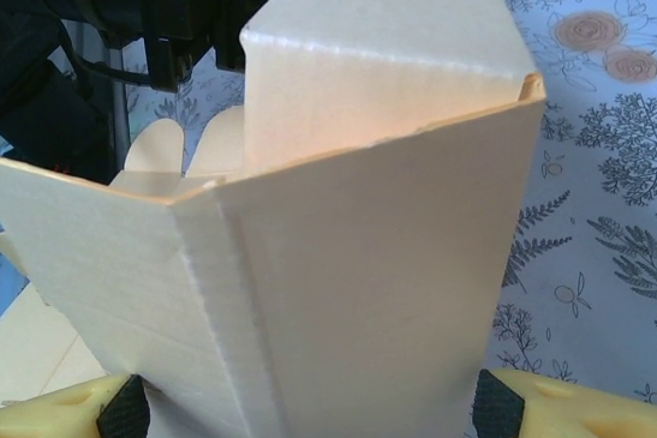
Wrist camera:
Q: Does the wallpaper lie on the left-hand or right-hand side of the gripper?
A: right
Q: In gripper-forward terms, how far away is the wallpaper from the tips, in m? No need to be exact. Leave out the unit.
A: 0.10
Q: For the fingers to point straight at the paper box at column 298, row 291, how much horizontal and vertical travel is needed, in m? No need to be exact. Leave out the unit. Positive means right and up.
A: (+0.00, +0.04)
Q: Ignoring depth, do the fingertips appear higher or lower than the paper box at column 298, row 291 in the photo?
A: lower
